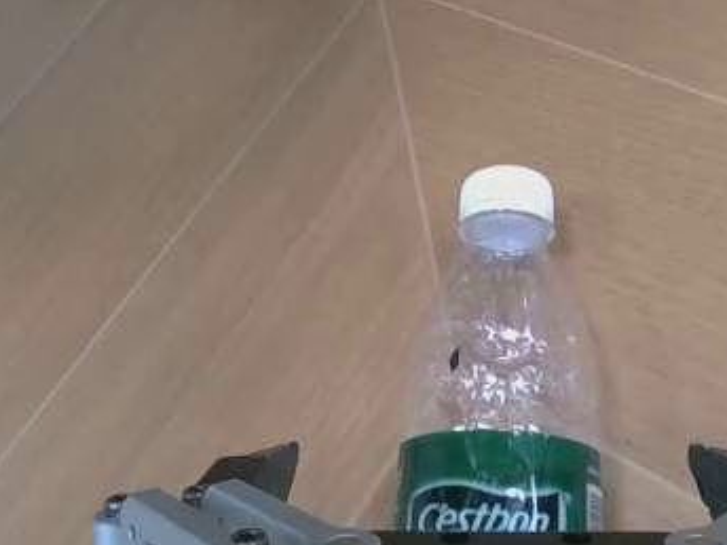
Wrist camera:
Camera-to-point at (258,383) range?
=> 0.335 meters or so.
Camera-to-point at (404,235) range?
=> 0.361 meters or so.
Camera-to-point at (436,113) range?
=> 0.365 meters or so.
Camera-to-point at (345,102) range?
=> 0.370 meters or so.
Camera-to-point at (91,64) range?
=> 0.366 meters or so.
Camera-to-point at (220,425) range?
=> 0.328 meters or so.
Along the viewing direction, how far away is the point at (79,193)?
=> Roughly 0.344 meters from the viewpoint.
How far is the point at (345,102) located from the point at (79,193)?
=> About 0.117 meters, straight-line.
